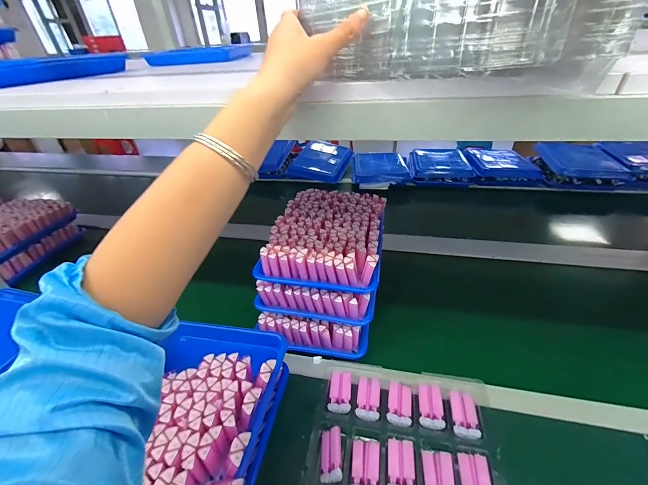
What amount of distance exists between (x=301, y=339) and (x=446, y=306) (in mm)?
473

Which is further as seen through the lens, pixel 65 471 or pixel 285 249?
pixel 285 249

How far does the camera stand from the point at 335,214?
2.255 feet

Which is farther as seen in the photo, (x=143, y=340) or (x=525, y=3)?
(x=525, y=3)

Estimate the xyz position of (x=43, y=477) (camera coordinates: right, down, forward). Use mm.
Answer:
(-141, 119, 150)

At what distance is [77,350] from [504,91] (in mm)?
406

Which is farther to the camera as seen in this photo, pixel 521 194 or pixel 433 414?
pixel 521 194

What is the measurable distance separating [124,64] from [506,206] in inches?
53.57

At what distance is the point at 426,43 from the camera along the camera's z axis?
10.84 inches

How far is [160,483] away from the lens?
1.106 ft

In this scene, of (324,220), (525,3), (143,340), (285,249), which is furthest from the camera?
(324,220)

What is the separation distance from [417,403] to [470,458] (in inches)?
3.96

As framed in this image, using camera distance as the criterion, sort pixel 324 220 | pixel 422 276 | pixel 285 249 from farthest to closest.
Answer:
pixel 422 276 > pixel 324 220 > pixel 285 249

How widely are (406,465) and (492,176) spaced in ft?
3.666

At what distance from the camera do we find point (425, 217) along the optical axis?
1.387m

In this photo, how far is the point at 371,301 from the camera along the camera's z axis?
1.958ft

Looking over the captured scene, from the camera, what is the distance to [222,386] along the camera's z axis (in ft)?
1.407

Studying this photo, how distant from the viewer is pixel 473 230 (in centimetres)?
133.7

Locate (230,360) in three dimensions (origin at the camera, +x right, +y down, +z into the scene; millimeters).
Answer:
(-145, 183, 461)

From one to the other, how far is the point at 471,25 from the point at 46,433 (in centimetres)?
41.3

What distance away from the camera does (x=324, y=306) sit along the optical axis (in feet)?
1.946

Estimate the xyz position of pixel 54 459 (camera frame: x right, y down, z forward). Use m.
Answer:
(-0.142, 0.114, 0.157)

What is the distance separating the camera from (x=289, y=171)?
1.447 metres
